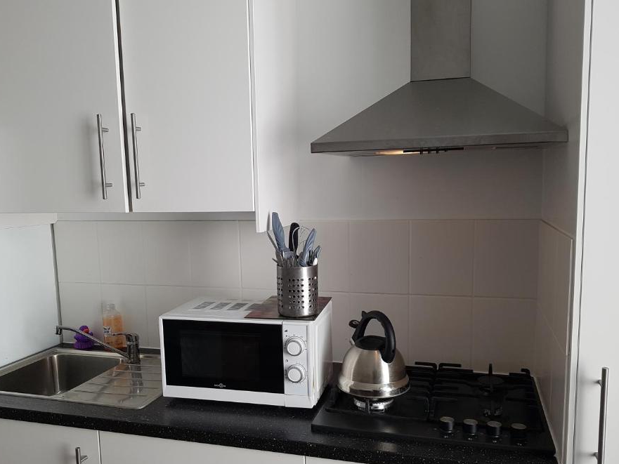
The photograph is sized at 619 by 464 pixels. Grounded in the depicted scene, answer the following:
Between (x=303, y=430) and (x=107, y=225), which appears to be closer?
(x=303, y=430)

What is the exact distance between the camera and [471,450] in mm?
1254

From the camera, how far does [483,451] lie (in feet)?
4.09

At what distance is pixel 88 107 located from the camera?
1603 millimetres

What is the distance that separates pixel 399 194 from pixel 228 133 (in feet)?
1.97

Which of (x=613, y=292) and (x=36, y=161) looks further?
(x=36, y=161)

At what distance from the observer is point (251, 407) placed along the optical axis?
155cm

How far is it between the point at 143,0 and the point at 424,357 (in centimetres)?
140

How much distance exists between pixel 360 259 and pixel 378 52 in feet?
2.24

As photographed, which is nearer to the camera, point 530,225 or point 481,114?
point 481,114

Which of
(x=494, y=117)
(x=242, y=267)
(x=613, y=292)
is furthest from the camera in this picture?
(x=242, y=267)

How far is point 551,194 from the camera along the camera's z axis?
1487 mm

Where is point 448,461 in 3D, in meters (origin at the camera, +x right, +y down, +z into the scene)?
(0.32, 0.53, 1.21)

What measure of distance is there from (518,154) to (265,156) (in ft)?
2.55

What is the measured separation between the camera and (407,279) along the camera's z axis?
70.2 inches

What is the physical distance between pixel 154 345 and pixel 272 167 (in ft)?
3.06

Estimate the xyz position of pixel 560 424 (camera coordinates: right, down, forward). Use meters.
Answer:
(0.57, 0.44, 1.20)

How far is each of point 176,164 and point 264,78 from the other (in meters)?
0.36

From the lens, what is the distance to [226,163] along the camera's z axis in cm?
153

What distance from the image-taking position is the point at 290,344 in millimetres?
1477

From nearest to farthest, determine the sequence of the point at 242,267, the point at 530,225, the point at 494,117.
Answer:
1. the point at 494,117
2. the point at 530,225
3. the point at 242,267

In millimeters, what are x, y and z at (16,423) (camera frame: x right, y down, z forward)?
(-869, 569, 1590)

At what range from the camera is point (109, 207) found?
1621 mm
